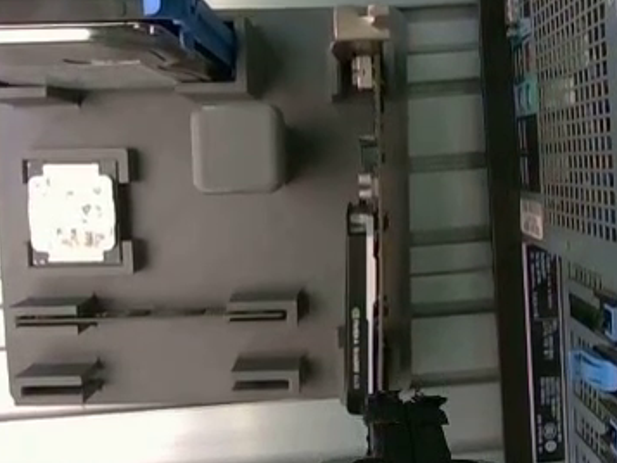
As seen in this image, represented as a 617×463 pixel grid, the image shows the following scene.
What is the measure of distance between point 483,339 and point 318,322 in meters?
0.091

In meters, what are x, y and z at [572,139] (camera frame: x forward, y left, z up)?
(0.256, -0.103, 0.036)

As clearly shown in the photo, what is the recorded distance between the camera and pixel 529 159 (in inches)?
12.63

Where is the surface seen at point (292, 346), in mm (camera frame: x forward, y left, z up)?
(368, 8, -62)

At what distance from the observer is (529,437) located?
0.357 meters

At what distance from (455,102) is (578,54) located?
116 mm

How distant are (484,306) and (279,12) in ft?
0.626

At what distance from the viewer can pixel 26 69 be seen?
27.1 cm

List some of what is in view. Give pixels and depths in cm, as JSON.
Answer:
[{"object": "thin dark card", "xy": [360, 298], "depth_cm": 29.1}, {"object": "holder", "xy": [268, 365], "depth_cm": 35.7}]

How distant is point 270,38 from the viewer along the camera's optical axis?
353 mm

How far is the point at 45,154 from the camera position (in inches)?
13.97

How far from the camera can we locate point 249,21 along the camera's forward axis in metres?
0.327

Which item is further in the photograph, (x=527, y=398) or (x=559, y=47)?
(x=527, y=398)

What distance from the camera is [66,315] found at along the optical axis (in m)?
0.352

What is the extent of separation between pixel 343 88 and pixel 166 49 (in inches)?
4.38

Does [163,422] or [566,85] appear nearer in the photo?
[566,85]

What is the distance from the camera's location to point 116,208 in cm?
35.5

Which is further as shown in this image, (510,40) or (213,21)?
(510,40)
